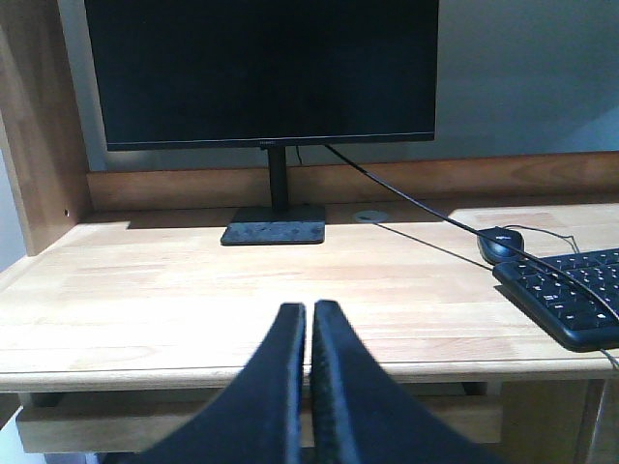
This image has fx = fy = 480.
Please tell me the depth of point (68, 309) as seen from the camera. [cm]
about 60.0 centimetres

How much further from the lens than point (127, 306) is point (586, 166) (cm)?
about 33.6 centimetres

Ranking point (410, 374) and point (59, 76) by distance from the camera, which comes out farther?
point (59, 76)

